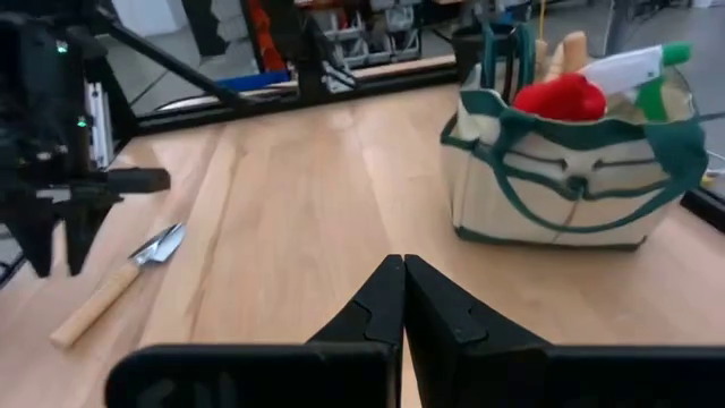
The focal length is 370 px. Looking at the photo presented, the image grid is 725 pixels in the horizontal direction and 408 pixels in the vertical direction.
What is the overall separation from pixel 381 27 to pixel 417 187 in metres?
2.09

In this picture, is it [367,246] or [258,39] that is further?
[258,39]

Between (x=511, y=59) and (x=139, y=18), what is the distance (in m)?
5.38

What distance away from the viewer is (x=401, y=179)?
47.4 centimetres

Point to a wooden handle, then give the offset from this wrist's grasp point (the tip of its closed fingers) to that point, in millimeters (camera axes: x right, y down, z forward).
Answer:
[574, 51], offset (158, -141, 181)

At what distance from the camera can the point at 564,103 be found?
10.04 inches

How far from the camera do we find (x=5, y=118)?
0.28m

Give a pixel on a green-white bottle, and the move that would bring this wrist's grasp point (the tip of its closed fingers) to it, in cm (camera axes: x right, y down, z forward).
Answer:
(634, 68), offset (19.1, -12.0, 16.0)

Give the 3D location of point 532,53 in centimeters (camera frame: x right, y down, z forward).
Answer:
(16.0, -14.4, 34.5)

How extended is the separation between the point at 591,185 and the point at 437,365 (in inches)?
9.75

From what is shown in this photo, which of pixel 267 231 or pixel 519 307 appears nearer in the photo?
pixel 519 307

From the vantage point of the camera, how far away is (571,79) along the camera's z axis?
0.25 meters

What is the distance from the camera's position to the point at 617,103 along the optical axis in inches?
11.31

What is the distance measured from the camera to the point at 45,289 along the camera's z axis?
388 mm

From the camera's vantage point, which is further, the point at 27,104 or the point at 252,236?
the point at 252,236

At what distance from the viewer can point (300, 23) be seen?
61.7 centimetres

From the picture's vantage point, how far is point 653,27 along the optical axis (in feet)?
11.64

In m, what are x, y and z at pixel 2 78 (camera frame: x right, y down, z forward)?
(-0.283, -0.099, 0.285)

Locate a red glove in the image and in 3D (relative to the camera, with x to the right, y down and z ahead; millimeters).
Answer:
[562,96], at (139, -76, 255)

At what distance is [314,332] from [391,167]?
0.27 metres
